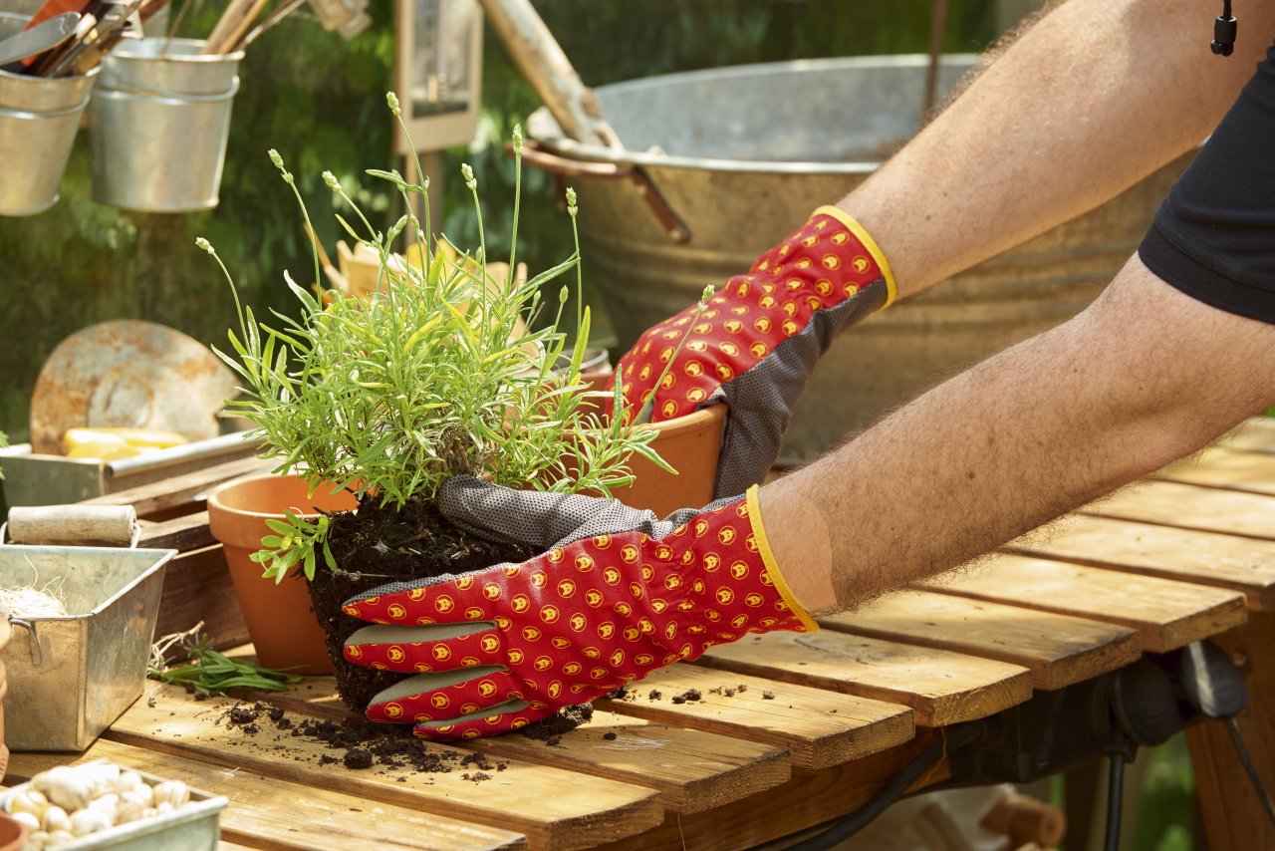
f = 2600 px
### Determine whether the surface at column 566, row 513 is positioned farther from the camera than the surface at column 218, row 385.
no

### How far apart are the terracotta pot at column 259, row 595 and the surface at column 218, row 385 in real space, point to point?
1.3 ft

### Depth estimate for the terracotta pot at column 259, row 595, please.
4.9 ft

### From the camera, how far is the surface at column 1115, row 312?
4.5 ft

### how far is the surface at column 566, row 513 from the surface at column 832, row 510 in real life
0.5 ft

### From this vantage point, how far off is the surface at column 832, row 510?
4.6 ft

